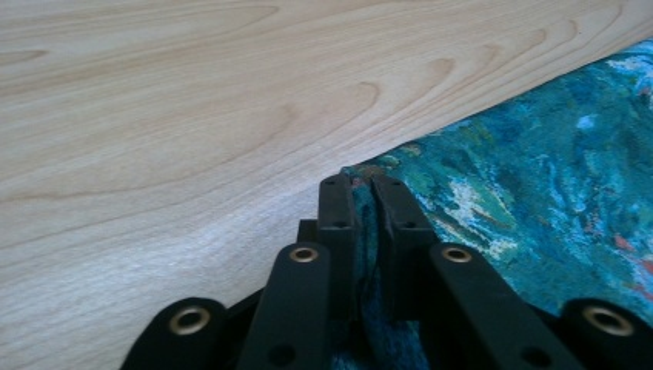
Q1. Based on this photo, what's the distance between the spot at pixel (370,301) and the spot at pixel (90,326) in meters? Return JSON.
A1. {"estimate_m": 0.073}

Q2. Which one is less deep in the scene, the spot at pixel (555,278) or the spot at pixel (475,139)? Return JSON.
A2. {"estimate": "spot at pixel (555,278)"}

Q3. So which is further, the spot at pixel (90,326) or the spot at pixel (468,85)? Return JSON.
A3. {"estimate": "spot at pixel (468,85)"}

